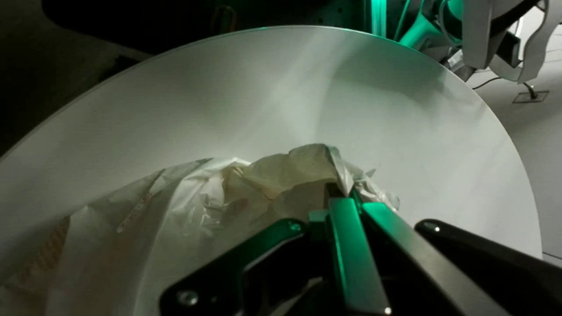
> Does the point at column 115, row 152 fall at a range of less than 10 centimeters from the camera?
no
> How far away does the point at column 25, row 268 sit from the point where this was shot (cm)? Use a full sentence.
From where the picture was taken, the point at column 25, row 268 is about 30.2 centimeters away.
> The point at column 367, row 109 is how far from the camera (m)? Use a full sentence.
The point at column 367, row 109 sits 0.414 meters from the camera.
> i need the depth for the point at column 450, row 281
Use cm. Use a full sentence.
In this image, the depth of the point at column 450, row 281 is roughly 8.2 centimeters.
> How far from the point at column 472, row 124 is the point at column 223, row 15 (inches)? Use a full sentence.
The estimated distance from the point at column 472, row 124 to the point at column 223, row 15 is 15.3 inches.
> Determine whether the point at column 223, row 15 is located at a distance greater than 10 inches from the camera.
yes
